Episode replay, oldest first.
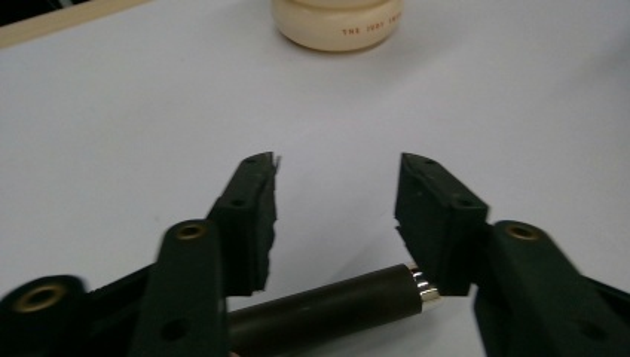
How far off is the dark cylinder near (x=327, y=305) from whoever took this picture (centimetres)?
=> The depth is 11.1 centimetres.
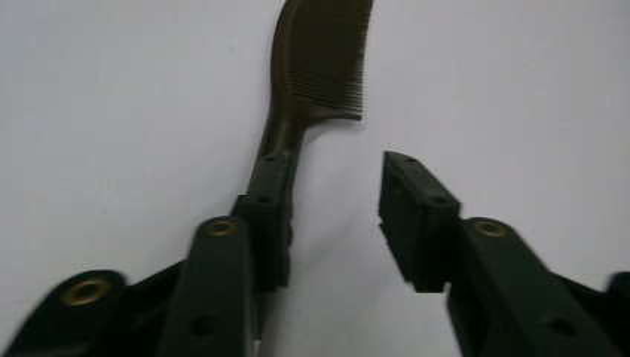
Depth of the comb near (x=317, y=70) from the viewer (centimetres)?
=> Close to 16.9 centimetres.
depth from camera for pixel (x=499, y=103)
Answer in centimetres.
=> Approximately 17.4 centimetres.
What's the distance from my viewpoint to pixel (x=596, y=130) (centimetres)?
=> 17.2 centimetres or so.
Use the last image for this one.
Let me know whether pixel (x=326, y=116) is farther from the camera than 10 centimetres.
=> Yep
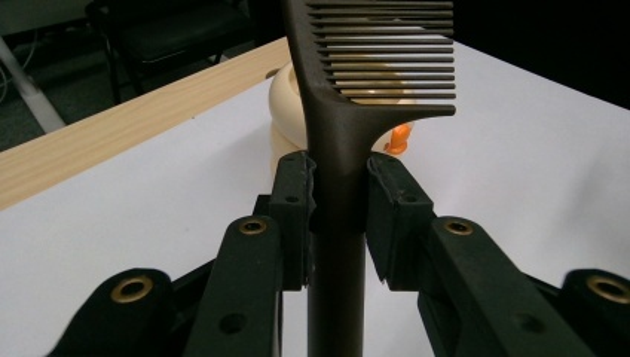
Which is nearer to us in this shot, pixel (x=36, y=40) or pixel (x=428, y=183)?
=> Pixel (x=428, y=183) is nearer.
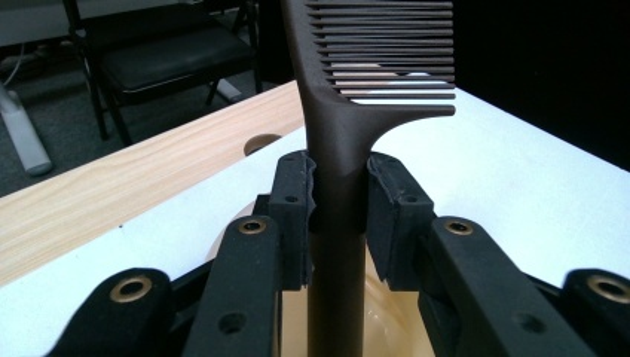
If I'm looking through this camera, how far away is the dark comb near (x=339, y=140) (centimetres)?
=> It's 10.1 centimetres away.
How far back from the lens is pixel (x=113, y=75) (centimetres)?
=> I'd say 74.6 centimetres.
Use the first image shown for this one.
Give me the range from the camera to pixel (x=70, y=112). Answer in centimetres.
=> The camera is 19.8 centimetres from pixel (x=70, y=112).
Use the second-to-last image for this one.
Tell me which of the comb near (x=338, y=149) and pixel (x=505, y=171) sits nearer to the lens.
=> The comb near (x=338, y=149) is closer to the camera.
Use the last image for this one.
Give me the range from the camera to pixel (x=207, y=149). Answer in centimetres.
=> That's 31.4 centimetres.
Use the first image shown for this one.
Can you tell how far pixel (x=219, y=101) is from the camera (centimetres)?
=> Pixel (x=219, y=101) sits about 20.3 centimetres away.
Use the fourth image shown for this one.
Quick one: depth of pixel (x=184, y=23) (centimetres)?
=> Around 95.2 centimetres.
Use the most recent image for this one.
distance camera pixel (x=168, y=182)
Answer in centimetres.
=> Roughly 28.0 centimetres from the viewpoint.
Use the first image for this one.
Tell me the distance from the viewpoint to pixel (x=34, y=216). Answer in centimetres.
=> That's 15.2 centimetres.
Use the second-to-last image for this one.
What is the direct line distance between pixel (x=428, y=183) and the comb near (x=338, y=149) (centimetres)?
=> 21.7 centimetres
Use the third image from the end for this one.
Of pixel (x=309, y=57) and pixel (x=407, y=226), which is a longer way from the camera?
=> Pixel (x=309, y=57) is the farther one.
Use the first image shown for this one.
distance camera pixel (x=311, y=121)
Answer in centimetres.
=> It's about 19.2 centimetres away.
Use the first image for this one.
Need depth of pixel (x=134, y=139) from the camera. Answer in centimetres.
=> Depth: 18.4 centimetres.
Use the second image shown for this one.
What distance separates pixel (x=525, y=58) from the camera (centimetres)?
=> It's 18.9 centimetres away.
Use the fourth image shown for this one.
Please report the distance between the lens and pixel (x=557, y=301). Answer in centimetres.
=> Roughly 6.5 centimetres.
